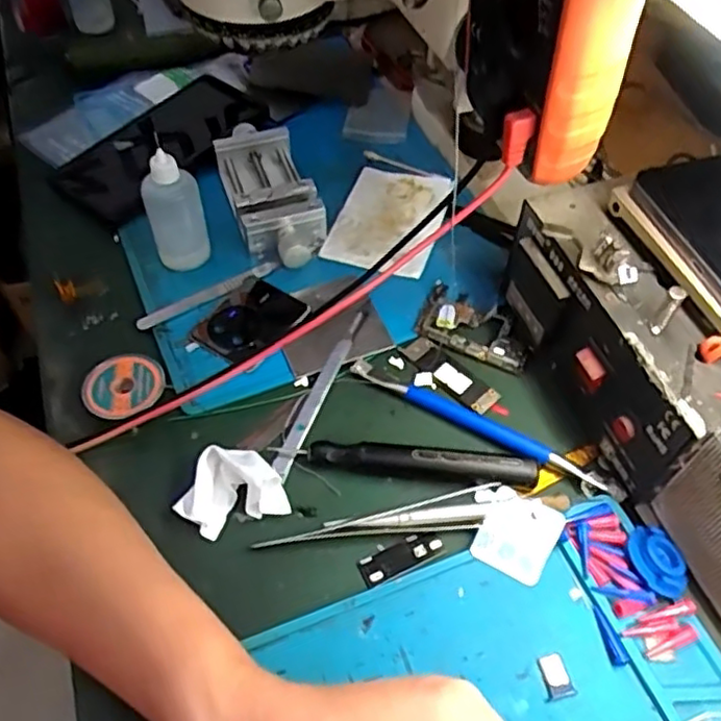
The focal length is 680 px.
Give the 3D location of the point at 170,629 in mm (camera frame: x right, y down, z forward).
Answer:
(-72, 102, 257)

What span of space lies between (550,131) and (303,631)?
0.834 feet

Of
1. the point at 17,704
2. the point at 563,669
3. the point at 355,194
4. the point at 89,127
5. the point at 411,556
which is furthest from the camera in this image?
the point at 17,704

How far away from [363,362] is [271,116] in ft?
0.812

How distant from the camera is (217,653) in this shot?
254 millimetres

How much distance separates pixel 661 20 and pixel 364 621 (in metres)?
0.478

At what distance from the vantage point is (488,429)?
393 mm

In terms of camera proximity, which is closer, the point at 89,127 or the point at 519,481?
the point at 519,481

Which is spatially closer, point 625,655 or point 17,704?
point 625,655

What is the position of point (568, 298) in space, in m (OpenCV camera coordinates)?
(0.111, -0.033, 0.365)

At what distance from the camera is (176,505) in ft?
1.173

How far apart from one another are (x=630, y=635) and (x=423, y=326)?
0.691 ft

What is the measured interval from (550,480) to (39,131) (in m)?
0.471

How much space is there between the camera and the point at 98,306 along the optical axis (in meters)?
0.450

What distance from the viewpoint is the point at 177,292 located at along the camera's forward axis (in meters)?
0.452

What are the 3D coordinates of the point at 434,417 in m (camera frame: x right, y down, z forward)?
(0.044, 0.034, 0.401)

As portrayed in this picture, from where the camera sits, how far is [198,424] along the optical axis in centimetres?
39.8

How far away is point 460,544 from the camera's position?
35.2 centimetres

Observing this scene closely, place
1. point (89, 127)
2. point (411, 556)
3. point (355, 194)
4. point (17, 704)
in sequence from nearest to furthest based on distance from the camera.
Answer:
point (411, 556) → point (355, 194) → point (89, 127) → point (17, 704)

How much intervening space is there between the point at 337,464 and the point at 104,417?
13.4 cm

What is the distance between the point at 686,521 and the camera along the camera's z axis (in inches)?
13.05

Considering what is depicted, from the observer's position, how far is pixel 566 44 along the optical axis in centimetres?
25.7

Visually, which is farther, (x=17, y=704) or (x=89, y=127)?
(x=17, y=704)
